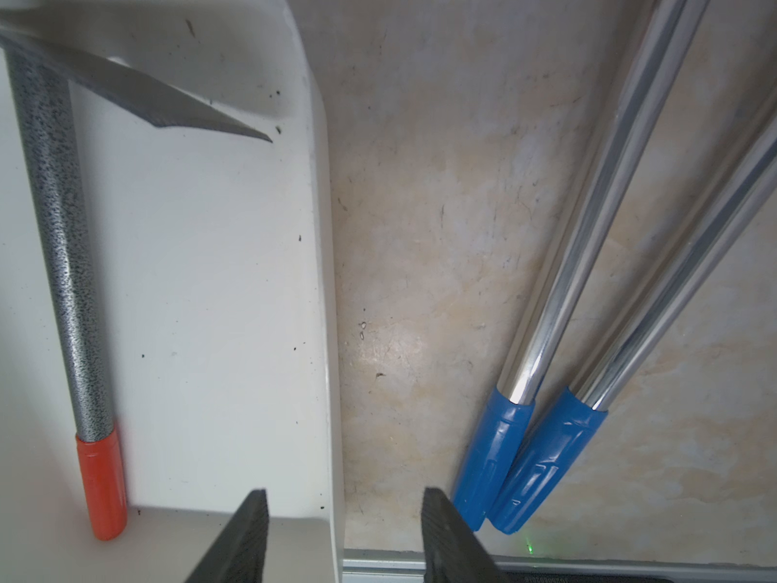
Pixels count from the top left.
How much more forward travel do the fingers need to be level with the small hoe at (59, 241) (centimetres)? 10.5 centimetres
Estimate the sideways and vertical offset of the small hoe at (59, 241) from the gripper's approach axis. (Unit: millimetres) 155 millimetres left; 39 millimetres up
